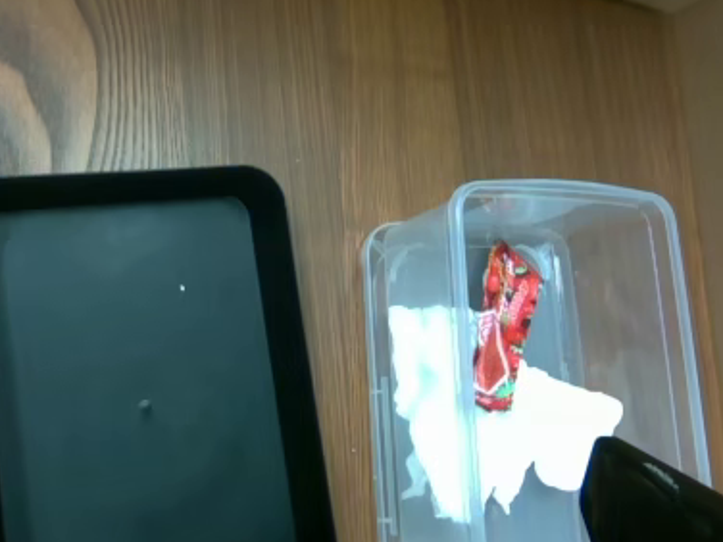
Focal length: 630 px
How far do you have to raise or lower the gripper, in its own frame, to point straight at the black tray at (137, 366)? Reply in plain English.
You'd move 15.6 centimetres down.

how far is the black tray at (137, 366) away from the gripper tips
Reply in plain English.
It's 29.5 centimetres.

